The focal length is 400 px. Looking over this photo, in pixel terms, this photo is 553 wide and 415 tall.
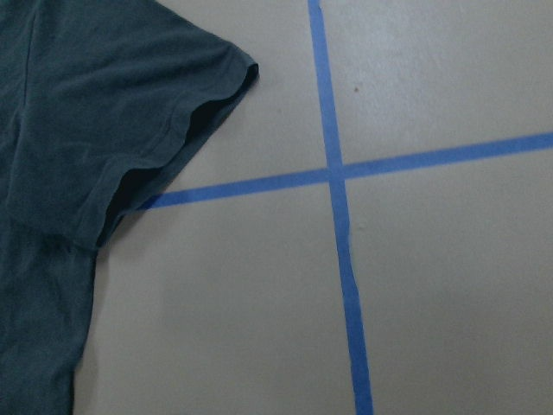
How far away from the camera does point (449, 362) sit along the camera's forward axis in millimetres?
217

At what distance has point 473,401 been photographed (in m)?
0.210

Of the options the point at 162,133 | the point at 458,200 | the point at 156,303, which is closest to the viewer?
the point at 458,200

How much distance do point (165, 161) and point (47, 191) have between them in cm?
8.8

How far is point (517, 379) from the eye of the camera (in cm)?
20.9

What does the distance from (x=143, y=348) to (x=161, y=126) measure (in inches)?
6.14

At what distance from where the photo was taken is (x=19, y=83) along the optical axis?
1.083ft

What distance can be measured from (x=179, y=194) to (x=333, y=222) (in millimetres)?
110

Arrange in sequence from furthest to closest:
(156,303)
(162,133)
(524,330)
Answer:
(162,133)
(156,303)
(524,330)

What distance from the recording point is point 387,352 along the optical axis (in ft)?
0.738

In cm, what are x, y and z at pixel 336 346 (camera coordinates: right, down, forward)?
(3.4, 8.1, 23.2)

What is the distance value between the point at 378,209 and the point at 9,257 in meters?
0.265

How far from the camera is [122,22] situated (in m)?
0.336

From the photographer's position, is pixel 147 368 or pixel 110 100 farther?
pixel 110 100

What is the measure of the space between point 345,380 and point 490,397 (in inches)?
2.97

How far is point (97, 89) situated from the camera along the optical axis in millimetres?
319

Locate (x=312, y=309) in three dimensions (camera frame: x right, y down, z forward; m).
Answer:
(0.021, 0.062, 0.240)

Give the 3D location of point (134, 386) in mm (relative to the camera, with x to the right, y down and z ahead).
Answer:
(-90, 113, 250)

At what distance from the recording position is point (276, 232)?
258 mm

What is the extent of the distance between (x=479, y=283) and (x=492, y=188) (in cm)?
5.7

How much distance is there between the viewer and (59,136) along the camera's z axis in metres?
0.310

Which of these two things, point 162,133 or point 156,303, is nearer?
point 156,303

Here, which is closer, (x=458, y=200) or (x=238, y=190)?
(x=458, y=200)
